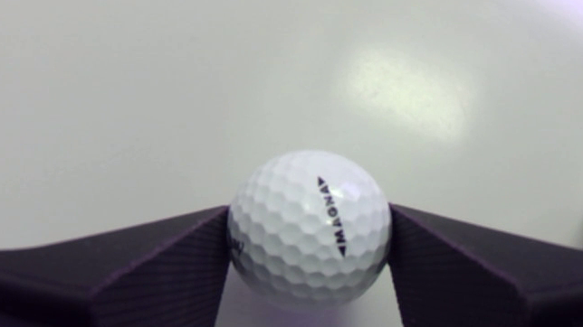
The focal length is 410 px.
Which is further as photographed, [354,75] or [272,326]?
[354,75]

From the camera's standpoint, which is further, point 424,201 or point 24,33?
point 24,33

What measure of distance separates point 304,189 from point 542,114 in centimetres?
12.3

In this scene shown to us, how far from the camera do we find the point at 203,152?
151 mm

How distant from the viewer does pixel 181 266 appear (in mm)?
92

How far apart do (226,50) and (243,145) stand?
0.045m

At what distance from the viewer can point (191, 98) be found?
0.159 metres

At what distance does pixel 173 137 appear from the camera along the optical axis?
15.3cm

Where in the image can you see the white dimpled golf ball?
[309, 228]

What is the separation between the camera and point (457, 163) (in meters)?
0.153

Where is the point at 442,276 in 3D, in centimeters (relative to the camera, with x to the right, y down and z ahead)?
(3.4, 2.7, 8.7)

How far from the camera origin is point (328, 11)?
177mm

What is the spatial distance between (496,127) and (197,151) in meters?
0.122

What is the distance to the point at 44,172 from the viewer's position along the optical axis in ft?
0.476

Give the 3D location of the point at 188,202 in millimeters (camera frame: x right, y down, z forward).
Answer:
(-37, 15, 144)

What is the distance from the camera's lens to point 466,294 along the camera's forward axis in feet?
0.248

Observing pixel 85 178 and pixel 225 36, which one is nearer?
pixel 85 178

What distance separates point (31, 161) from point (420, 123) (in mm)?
161
